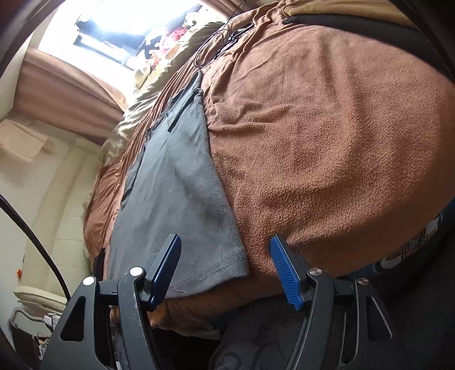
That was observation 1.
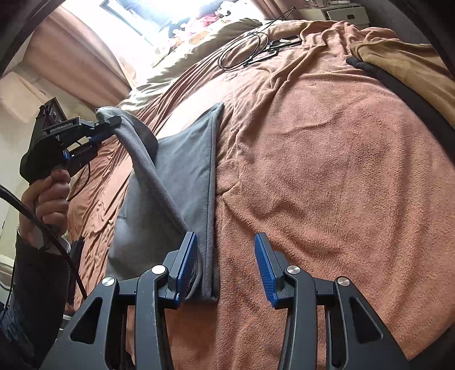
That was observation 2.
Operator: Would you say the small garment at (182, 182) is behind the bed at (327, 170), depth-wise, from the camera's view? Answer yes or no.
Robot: Yes
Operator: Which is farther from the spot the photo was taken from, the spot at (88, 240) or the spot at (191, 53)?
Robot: spot at (191, 53)
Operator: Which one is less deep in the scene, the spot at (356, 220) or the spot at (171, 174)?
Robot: spot at (356, 220)
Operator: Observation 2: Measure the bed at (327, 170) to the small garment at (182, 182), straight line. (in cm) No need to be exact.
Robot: 19
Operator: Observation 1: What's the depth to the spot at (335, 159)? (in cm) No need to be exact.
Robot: 11
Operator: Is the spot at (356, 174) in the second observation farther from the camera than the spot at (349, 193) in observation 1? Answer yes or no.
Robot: Yes
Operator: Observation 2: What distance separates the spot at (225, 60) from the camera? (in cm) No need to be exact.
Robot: 50
